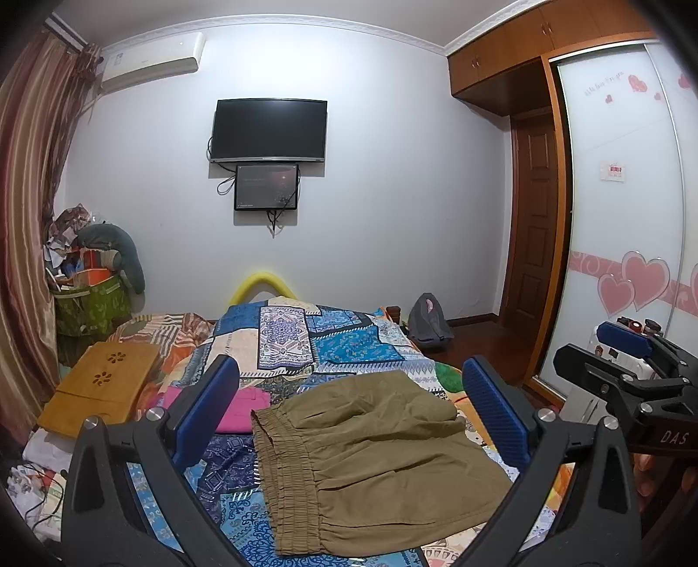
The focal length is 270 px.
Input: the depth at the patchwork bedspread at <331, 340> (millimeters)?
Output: The depth is 855 mm.
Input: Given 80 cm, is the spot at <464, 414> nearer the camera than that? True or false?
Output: true
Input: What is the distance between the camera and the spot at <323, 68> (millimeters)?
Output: 1443 mm, roughly.
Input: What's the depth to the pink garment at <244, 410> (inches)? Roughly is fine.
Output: Close to 20 in.
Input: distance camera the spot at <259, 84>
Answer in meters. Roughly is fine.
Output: It's roughly 1.36 m from the lens.
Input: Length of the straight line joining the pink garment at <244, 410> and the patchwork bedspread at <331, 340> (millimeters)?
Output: My estimate is 399 mm.
